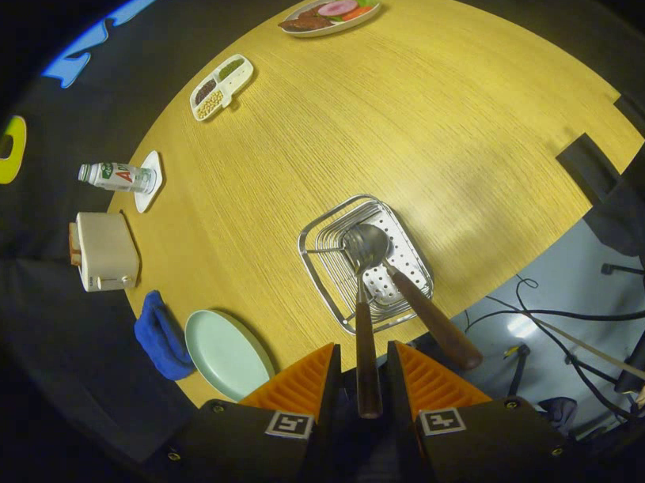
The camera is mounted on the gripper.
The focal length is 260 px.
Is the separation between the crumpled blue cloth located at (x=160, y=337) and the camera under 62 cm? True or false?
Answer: True.
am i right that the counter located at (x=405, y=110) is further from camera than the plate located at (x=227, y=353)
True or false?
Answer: False.
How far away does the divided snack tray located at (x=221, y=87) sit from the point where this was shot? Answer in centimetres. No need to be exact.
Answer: Roughly 43 cm.
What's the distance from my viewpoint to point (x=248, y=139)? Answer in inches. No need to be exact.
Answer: Roughly 15 in.
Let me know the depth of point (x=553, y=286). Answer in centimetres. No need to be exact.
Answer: Roughly 71 cm.
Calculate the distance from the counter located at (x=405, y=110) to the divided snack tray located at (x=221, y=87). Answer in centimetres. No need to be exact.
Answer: Roughly 41 cm.
